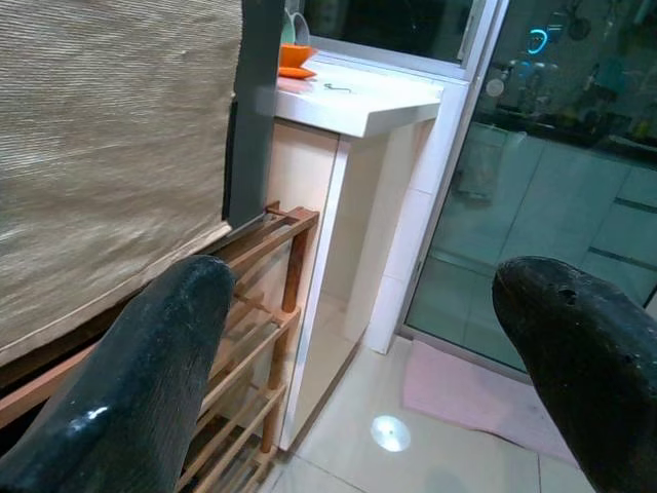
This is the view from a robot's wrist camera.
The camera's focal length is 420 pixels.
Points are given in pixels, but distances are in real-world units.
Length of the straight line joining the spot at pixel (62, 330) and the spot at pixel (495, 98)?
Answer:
109.5 cm
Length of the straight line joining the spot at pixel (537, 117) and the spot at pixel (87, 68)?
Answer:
108.5 cm
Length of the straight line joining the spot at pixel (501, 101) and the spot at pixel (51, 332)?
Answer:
110.6 cm
